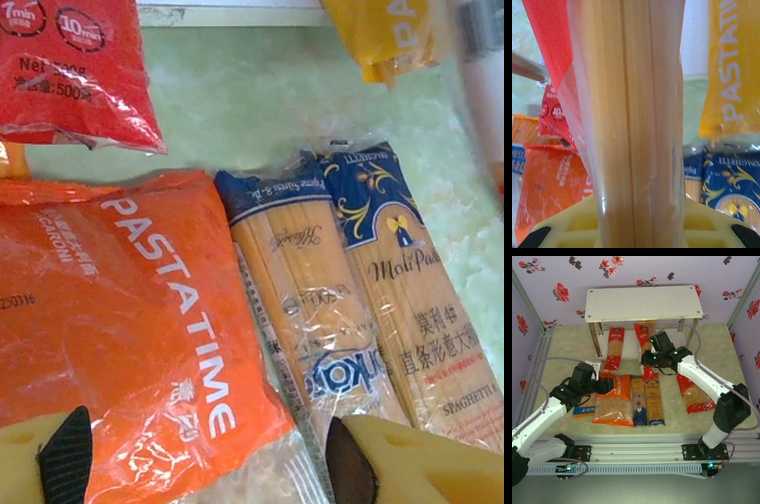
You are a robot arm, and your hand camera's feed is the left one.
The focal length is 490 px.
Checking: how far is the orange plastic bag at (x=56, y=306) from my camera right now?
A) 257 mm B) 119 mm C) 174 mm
C
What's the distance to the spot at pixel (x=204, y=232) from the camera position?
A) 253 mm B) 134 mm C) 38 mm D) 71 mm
A
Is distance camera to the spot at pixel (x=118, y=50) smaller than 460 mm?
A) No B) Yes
B
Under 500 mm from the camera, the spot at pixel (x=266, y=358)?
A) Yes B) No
A
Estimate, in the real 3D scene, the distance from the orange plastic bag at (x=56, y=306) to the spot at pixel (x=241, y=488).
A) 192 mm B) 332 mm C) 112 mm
C
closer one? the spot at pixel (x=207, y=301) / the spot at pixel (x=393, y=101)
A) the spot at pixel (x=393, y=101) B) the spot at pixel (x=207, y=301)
B
